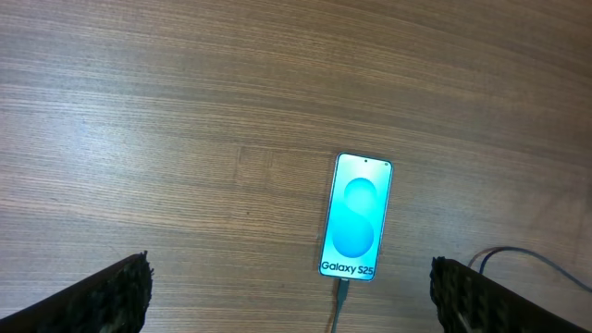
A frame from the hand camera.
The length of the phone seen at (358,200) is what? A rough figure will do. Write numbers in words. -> fifteen centimetres
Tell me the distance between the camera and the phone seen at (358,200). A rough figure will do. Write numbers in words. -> thirty-six centimetres
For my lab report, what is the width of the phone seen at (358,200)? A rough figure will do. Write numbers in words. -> seven centimetres
